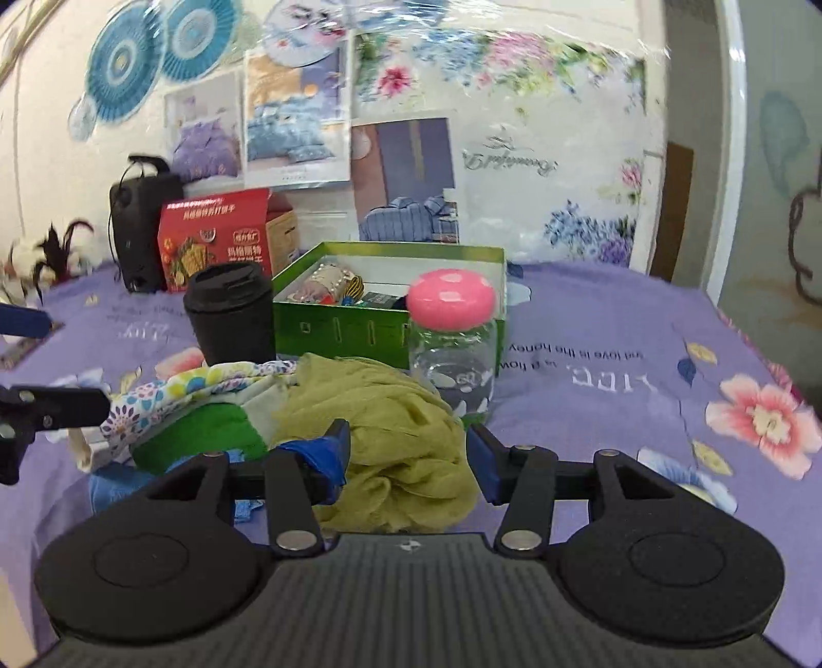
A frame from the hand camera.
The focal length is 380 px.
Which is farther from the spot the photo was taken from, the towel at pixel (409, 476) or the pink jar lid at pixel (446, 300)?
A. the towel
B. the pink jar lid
B

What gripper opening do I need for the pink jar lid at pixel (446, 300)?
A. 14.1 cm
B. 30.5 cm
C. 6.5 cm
C

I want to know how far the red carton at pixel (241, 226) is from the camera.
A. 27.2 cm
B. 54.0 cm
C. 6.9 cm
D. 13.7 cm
B

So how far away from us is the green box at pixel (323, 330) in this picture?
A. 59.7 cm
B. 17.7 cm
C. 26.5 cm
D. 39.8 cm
D

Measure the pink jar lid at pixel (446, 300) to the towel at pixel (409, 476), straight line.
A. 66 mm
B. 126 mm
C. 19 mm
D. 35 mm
B

